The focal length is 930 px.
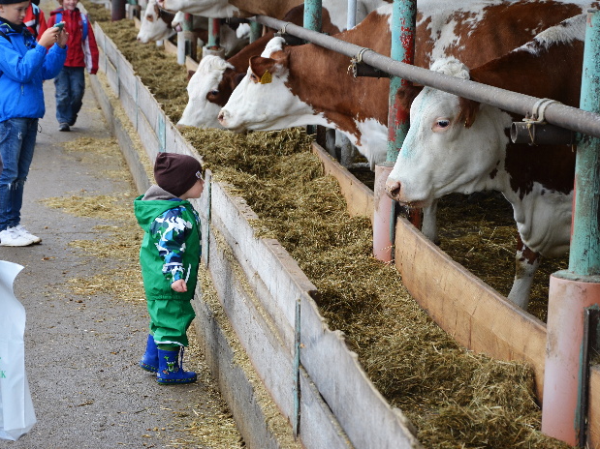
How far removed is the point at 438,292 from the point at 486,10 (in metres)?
2.41

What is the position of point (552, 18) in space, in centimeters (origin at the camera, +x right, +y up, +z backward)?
(136, 111, -503)

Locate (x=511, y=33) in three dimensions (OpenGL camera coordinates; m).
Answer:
(1.17, 1.06, -5.14)

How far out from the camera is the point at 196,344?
496cm

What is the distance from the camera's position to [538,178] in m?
4.23

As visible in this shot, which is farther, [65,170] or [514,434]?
[65,170]

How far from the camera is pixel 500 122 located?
157 inches

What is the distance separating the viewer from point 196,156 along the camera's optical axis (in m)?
5.71

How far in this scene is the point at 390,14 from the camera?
5.78 m

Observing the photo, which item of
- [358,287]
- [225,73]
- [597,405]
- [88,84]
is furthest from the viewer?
[88,84]

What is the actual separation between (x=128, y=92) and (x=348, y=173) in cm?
563

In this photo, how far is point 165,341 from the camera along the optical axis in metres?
4.31

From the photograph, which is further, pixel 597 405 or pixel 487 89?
pixel 487 89

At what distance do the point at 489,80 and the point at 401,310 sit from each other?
1.09m

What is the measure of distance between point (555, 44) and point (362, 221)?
4.24ft

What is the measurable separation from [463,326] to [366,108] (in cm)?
255

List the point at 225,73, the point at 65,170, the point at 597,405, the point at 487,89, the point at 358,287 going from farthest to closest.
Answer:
the point at 65,170, the point at 225,73, the point at 358,287, the point at 487,89, the point at 597,405

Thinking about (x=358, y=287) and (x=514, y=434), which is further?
(x=358, y=287)

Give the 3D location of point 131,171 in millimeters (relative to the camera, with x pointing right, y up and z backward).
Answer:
(-1675, 525, -9203)

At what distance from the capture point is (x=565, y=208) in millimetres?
4298

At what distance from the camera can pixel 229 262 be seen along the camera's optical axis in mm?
4481

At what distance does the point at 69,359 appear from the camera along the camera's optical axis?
15.4 feet

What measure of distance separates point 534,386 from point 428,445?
1.69 ft
